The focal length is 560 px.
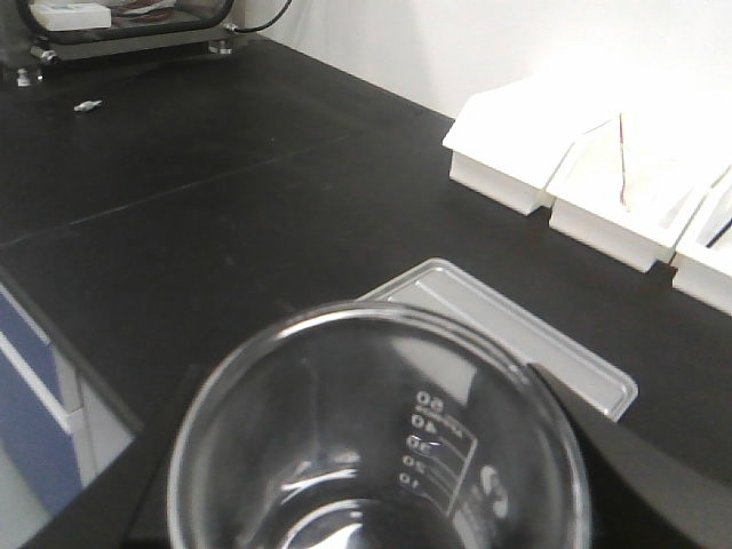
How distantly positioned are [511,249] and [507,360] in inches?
25.06

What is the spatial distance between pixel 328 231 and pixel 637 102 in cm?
49.4

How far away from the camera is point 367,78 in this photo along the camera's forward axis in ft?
3.71

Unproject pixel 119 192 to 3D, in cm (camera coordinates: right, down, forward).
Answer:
(-30.8, -7.9, 71.8)

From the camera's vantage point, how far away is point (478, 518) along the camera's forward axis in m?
0.11

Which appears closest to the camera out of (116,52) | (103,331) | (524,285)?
(103,331)

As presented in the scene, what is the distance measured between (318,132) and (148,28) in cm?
35.9

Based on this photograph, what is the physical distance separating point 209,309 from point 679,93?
0.69 meters

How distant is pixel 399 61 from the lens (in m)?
1.07

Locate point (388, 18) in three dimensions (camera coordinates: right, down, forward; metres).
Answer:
(0.045, -0.437, 1.052)

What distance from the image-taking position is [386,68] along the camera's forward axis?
1.09m

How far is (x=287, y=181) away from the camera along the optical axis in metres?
0.81

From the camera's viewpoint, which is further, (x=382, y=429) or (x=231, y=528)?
(x=382, y=429)

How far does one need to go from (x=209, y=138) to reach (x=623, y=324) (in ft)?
2.06

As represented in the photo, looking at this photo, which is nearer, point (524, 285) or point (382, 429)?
point (382, 429)

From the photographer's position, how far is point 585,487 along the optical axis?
8.9cm

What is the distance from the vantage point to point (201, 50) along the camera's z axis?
113.9 cm

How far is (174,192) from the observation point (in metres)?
0.74

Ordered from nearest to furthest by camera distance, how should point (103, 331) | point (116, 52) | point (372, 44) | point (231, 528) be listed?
point (231, 528) < point (103, 331) < point (116, 52) < point (372, 44)

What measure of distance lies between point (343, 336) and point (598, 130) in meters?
0.71

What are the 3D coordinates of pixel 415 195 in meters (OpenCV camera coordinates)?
(0.075, -0.088, 0.821)

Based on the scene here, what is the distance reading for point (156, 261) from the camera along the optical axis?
2.017ft

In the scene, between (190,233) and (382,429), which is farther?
(190,233)
